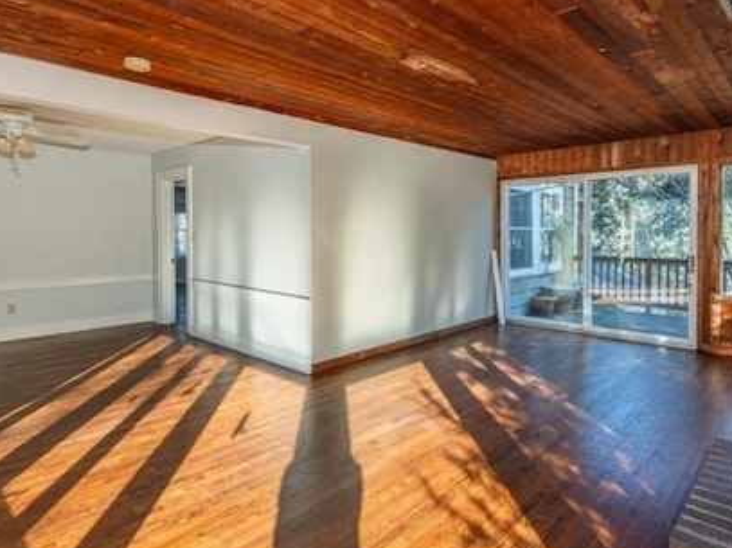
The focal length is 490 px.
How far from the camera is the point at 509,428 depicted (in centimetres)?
340

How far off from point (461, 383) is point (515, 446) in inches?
50.4

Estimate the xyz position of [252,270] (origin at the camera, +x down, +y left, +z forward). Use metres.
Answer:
(-0.05, 1.21, 5.43)

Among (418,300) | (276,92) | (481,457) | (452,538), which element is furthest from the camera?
(418,300)

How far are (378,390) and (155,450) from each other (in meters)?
1.76

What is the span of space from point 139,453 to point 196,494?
704 millimetres

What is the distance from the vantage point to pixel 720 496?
246 cm

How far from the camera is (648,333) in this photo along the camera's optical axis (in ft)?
19.0

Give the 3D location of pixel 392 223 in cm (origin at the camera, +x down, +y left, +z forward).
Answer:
(-58, -32, 554)

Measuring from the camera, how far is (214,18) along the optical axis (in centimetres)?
242

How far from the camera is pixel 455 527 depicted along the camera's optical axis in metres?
2.34

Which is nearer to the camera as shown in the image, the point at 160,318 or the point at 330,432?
the point at 330,432

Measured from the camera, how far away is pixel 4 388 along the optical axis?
4455mm

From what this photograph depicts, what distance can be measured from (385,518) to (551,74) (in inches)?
113

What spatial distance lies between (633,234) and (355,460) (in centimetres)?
463

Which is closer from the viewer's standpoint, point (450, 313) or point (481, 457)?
point (481, 457)

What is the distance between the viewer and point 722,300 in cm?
517

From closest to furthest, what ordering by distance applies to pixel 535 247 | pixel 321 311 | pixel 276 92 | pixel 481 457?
pixel 481 457 → pixel 276 92 → pixel 321 311 → pixel 535 247

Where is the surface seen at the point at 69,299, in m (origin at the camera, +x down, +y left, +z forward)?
(0.31, 3.87, 6.77)

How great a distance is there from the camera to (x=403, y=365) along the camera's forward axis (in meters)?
5.03

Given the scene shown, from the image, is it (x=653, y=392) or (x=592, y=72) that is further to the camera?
(x=653, y=392)

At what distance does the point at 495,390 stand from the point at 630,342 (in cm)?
260

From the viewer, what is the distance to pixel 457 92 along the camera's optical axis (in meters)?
3.64
